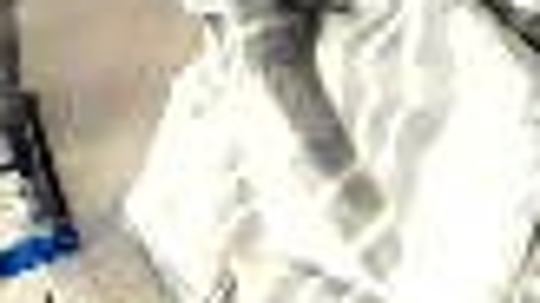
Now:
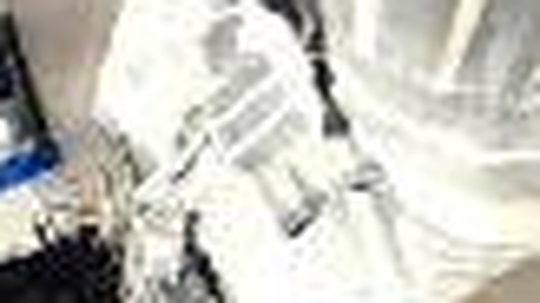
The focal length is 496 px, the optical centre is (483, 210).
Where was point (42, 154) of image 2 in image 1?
[61, 240]
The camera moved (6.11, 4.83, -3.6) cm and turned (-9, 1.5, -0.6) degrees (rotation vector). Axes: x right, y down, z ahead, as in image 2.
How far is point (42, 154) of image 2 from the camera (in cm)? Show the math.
Same point in image 1: (61, 240)
Lens distortion: too large to triangulate
Depth by eye ≈ 93.0 cm
